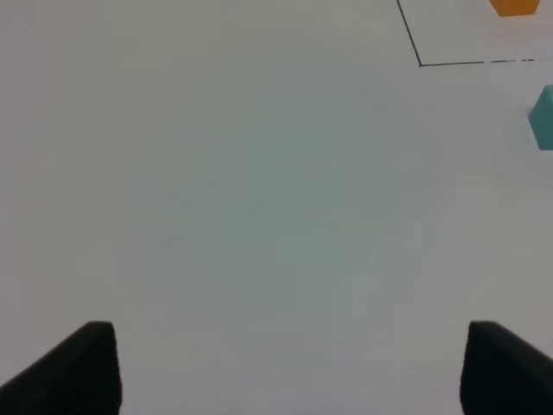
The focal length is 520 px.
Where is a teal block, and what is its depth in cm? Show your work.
Location: (544, 117)
Opposite edges: (540, 93), (540, 150)
Size in pixels = 150 - 93 = 57 px
True size: about 5.2 cm
Distance from the camera = focal length * true size / size in pixels = 520 * 5.2 / 57 = 47.4 cm
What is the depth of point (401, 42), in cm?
56.4
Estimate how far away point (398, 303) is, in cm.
36.2
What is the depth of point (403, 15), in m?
0.597
